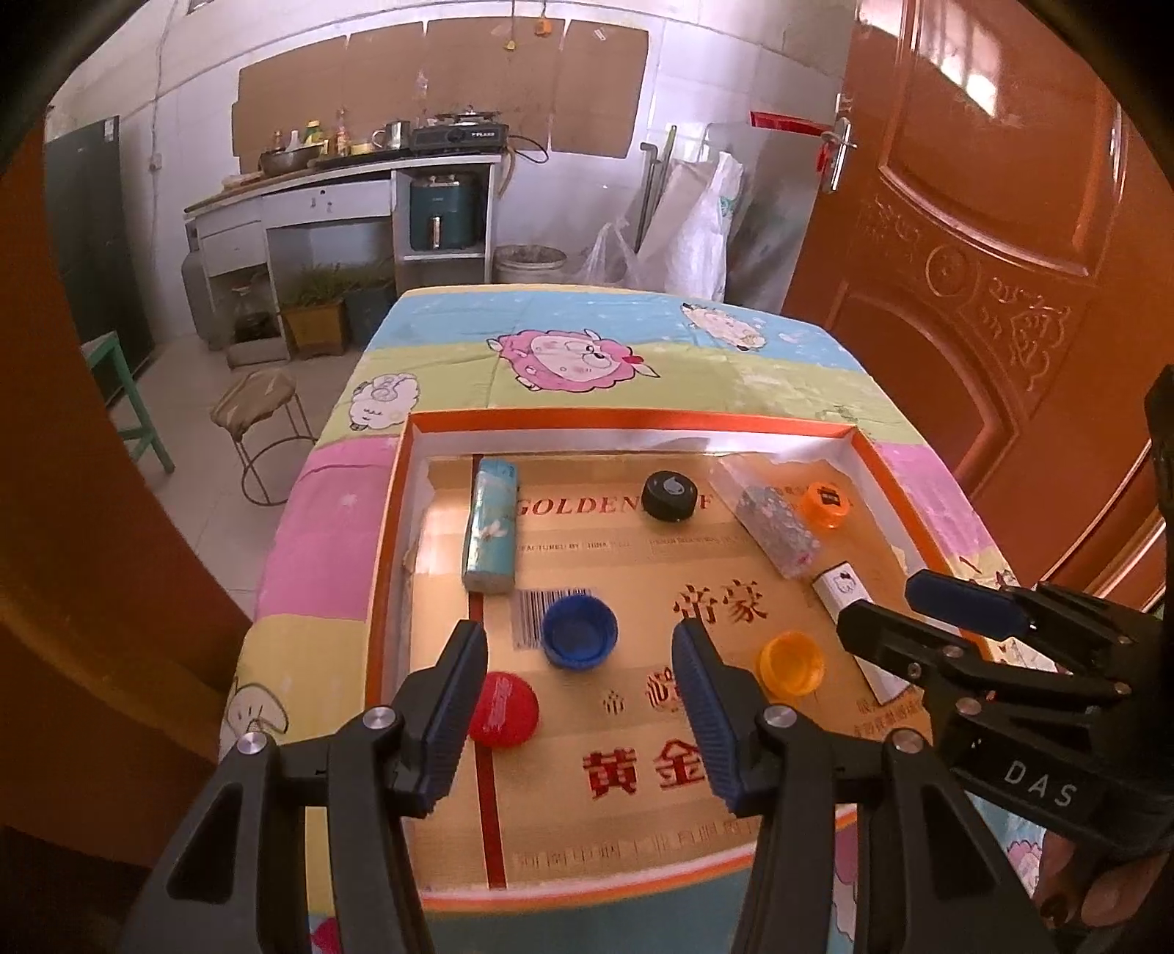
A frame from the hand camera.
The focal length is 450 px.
gripper aperture needed for the blue cap located at 580,630? Answer: 3.0 centimetres
The red cap located at 507,707 and the blue cap located at 580,630: which one is nearer to the camera? Answer: the red cap
